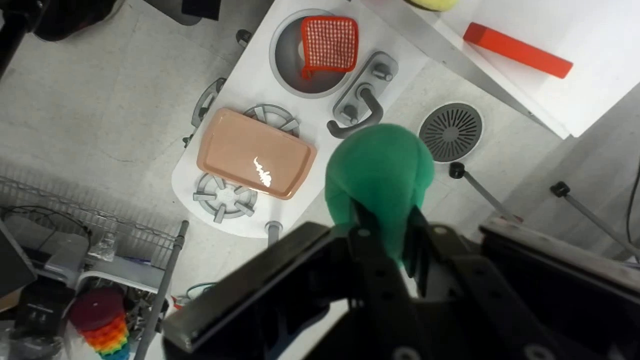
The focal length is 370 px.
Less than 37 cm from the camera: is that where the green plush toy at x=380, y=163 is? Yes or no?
yes

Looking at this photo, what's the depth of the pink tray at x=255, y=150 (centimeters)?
about 73.9 cm

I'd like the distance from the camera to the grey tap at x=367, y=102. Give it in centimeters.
about 66.0 cm

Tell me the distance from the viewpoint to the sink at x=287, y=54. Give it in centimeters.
about 69.1 cm

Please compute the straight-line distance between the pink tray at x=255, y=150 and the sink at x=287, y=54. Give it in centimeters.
about 19.6 cm

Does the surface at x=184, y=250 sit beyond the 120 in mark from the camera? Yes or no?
no

